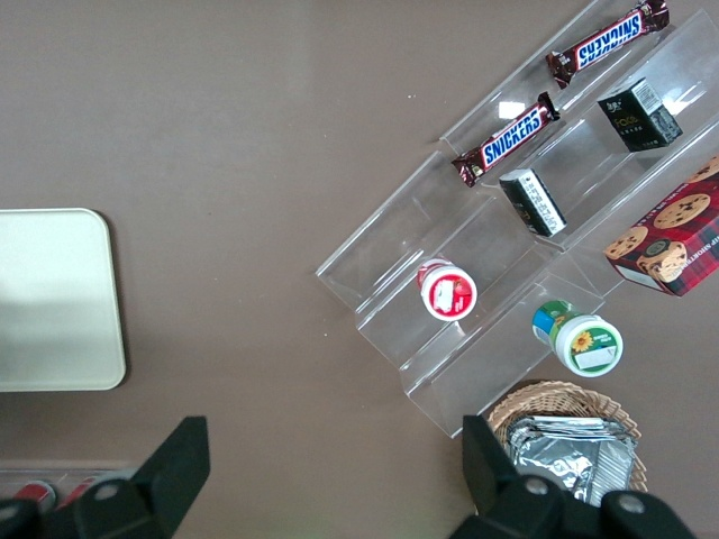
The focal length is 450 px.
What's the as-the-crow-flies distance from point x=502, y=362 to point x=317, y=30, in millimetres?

Around 465 millimetres, point to point.

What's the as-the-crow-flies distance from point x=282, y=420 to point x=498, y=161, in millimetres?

Around 461 millimetres, point to point.

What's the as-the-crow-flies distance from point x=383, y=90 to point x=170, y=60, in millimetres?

Around 272 millimetres, point to point.

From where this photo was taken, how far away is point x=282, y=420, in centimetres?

64.9 centimetres from the camera.

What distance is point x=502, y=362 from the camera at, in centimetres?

About 52.5 centimetres from the camera.

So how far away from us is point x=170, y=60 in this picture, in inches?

Point x=170, y=60 sits about 22.3 inches away.

